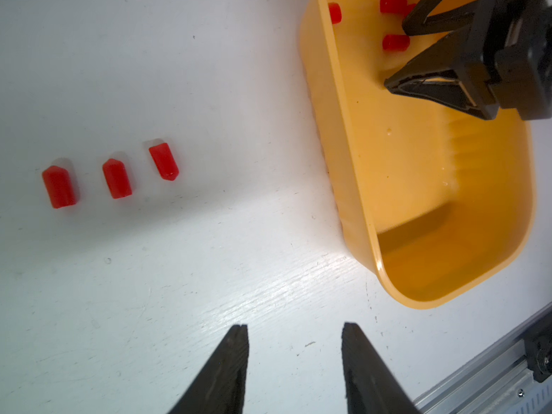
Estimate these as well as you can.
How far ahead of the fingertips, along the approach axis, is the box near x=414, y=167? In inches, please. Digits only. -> 6.3
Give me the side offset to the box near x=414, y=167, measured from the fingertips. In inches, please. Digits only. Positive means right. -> 4.6
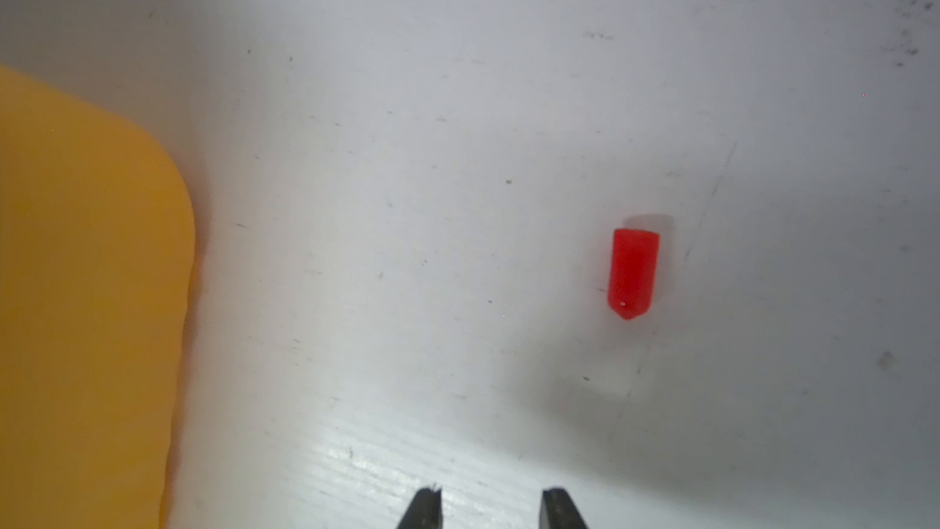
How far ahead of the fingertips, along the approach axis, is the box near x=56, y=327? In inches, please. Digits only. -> 0.8
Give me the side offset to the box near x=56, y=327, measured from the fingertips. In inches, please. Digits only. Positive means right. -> -4.1
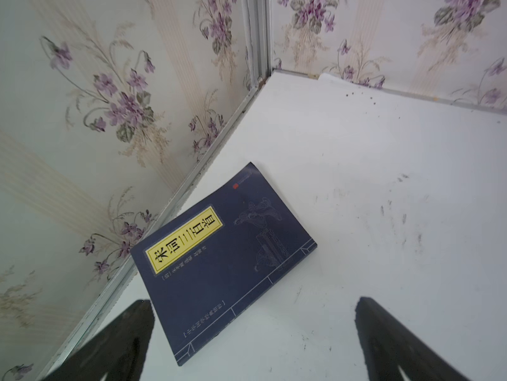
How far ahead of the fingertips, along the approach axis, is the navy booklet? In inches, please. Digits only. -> 4.9
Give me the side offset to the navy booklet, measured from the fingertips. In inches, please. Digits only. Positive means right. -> -1.4
